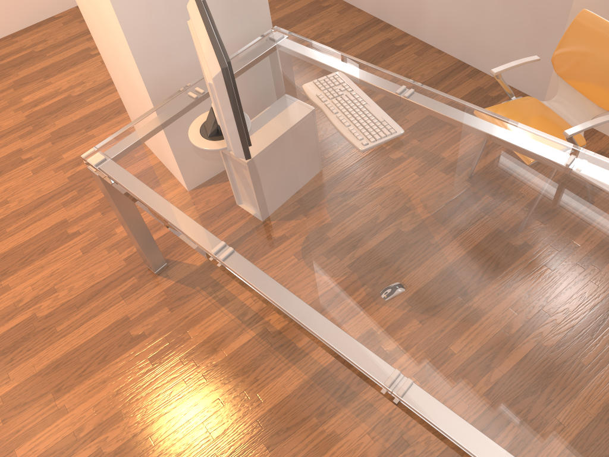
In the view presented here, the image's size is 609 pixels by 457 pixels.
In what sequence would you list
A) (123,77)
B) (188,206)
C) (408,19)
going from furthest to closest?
(408,19), (123,77), (188,206)

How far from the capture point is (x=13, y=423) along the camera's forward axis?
7.14ft

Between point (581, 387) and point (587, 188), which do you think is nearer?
point (581, 387)

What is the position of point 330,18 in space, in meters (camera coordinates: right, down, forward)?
(0.19, -1.56, 3.90)

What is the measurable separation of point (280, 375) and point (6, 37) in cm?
381

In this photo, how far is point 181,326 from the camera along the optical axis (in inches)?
93.6

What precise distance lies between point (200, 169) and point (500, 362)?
119 centimetres

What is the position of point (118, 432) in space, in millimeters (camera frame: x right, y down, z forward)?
(-740, 812, 2101)

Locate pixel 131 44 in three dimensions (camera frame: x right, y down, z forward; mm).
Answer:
(-724, -768, 2201)

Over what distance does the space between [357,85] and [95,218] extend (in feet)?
5.35

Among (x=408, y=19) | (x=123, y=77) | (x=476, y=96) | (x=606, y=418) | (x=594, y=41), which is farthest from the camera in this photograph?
(x=408, y=19)

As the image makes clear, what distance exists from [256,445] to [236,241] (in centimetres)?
85

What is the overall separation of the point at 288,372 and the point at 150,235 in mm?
886

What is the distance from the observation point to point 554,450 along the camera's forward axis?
1191mm

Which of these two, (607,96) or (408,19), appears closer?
(607,96)

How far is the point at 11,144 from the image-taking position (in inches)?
133

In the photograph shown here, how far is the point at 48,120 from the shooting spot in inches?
137

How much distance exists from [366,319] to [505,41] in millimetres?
2288

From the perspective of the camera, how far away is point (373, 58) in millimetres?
3518

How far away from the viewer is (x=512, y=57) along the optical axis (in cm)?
305

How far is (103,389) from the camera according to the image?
7.30 ft

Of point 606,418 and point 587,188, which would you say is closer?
point 606,418

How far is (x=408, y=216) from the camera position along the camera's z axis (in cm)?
167
